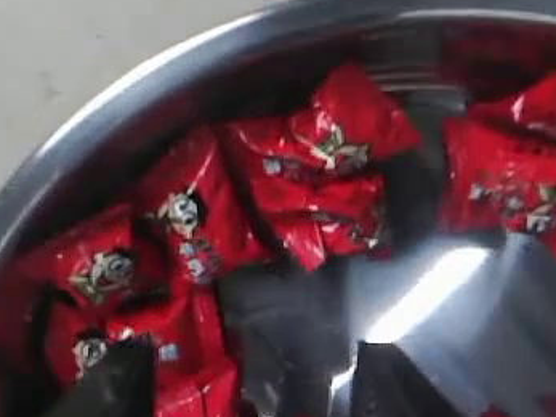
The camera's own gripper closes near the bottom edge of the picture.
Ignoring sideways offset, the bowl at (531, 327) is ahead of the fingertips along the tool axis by 0.070 m.
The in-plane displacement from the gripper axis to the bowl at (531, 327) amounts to 0.069 m to the right and 0.030 m down.
